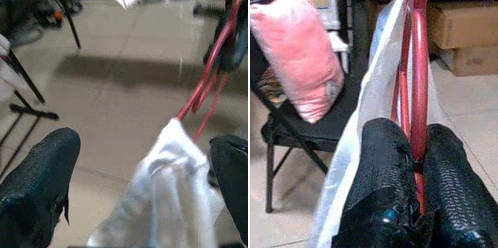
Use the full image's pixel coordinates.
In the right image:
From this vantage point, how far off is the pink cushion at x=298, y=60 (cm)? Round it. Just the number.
78
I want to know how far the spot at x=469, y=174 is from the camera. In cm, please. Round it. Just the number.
7
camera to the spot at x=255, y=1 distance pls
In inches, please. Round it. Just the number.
29
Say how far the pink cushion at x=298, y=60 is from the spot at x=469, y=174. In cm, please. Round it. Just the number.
77
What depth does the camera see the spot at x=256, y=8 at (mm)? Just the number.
714
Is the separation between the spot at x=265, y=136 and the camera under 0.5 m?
no
